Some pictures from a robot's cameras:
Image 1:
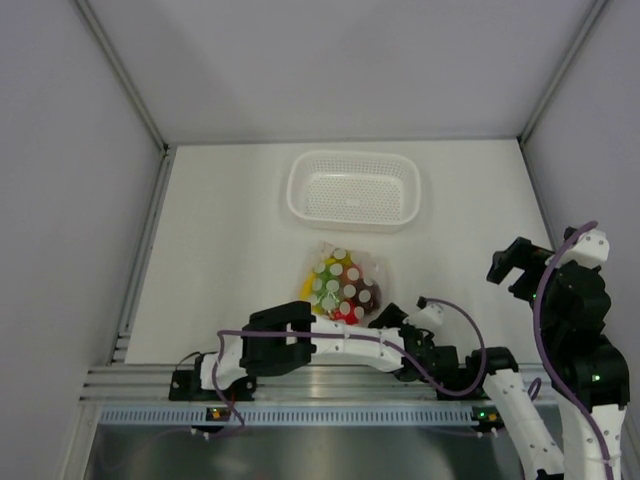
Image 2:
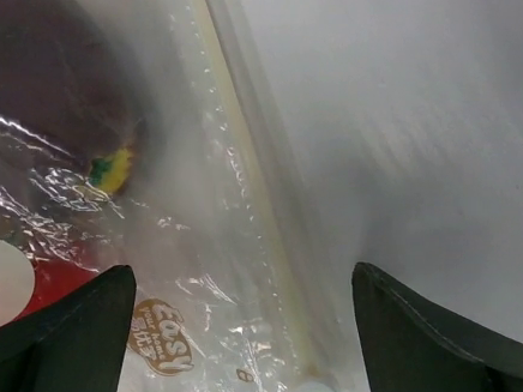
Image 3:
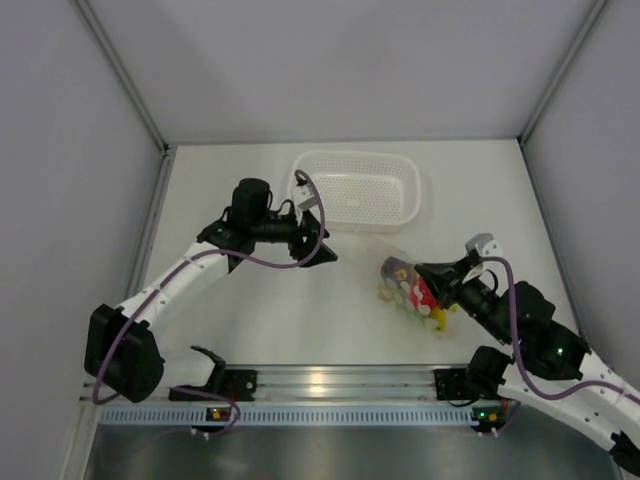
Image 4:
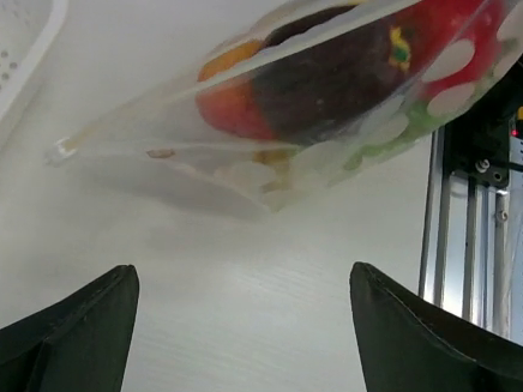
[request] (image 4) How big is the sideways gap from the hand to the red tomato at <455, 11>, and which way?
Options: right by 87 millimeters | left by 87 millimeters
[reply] right by 87 millimeters
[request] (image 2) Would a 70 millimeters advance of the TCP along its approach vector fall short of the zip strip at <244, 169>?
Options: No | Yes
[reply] No
